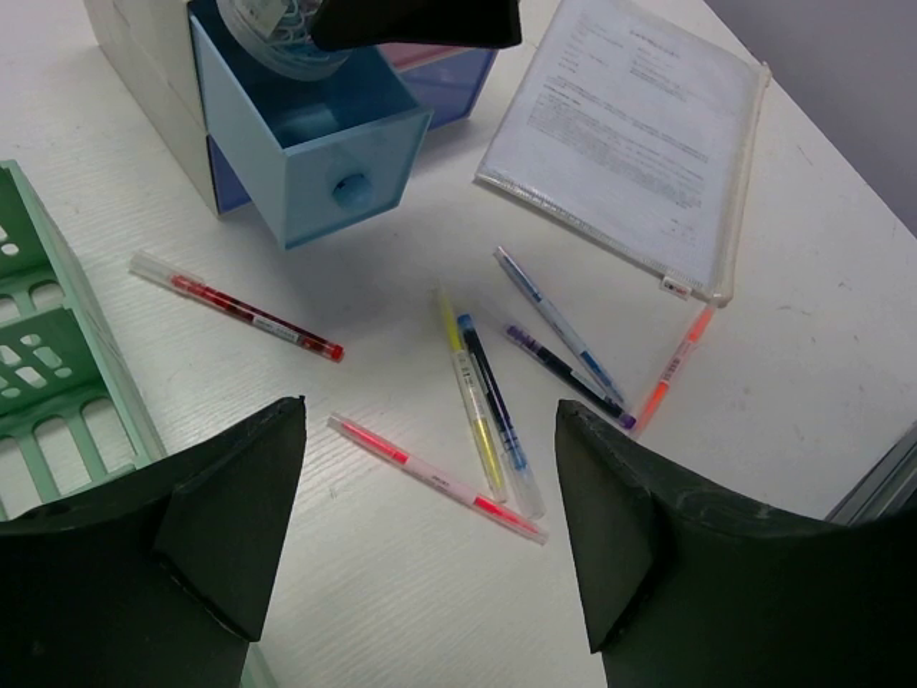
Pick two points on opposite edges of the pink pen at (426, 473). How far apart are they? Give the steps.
Real size ≈ 15.3 cm
Edges: (330, 419), (545, 540)
Size in pixels = √((545 − 330)² + (540 − 419)²) = 247 px
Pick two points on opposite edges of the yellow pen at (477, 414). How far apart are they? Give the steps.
Real size ≈ 15.2 cm
Edges: (440, 287), (503, 500)
Size in pixels = √((503 − 440)² + (500 − 287)²) = 222 px
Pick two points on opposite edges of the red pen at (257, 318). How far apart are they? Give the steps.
Real size ≈ 14.0 cm
Edges: (132, 259), (339, 358)
Size in pixels = √((339 − 132)² + (358 − 259)²) = 229 px
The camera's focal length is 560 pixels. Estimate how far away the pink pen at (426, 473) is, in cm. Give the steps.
Distance = focal length × real size / size in pixels = 560 × 15.3 / 247 = 34.7 cm
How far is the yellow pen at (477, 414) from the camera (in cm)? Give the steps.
Distance = focal length × real size / size in pixels = 560 × 15.2 / 222 = 38.3 cm
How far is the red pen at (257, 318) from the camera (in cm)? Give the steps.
Distance = focal length × real size / size in pixels = 560 × 14.0 / 229 = 34.2 cm
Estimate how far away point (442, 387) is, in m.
0.37
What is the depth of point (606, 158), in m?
0.50
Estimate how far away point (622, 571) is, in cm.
9.0
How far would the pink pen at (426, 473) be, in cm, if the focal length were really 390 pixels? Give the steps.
Distance = focal length × real size / size in pixels = 390 × 15.3 / 247 = 24.2 cm
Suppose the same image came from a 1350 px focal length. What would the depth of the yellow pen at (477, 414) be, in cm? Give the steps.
Distance = focal length × real size / size in pixels = 1350 × 15.2 / 222 = 92.4 cm
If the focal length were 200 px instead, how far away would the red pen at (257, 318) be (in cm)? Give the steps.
Distance = focal length × real size / size in pixels = 200 × 14.0 / 229 = 12.2 cm
